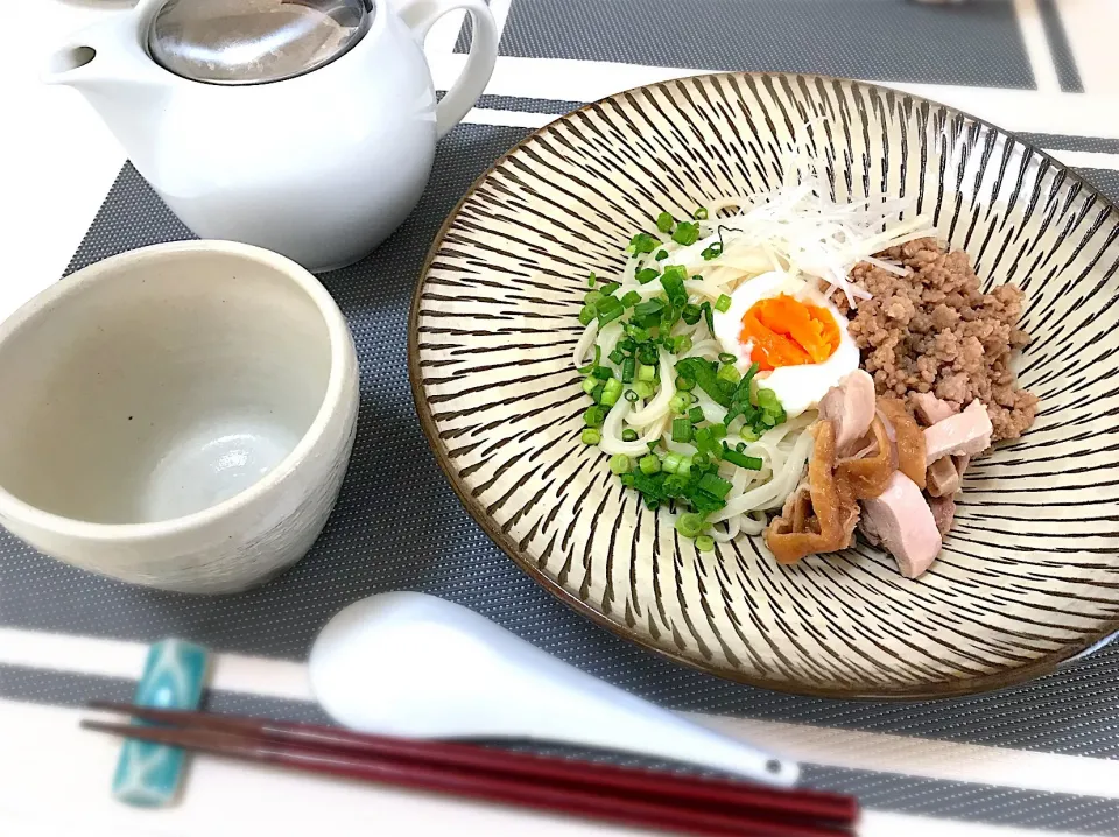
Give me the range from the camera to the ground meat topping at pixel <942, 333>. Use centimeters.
around 34.1 centimeters
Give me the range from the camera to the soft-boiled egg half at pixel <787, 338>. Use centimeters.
around 34.6 centimeters
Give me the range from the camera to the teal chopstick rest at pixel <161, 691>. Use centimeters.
around 27.9 centimeters
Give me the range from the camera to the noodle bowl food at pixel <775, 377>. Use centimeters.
around 34.3 centimeters
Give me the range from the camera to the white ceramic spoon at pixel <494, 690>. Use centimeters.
around 27.7 centimeters
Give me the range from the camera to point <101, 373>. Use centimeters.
around 30.5 centimeters
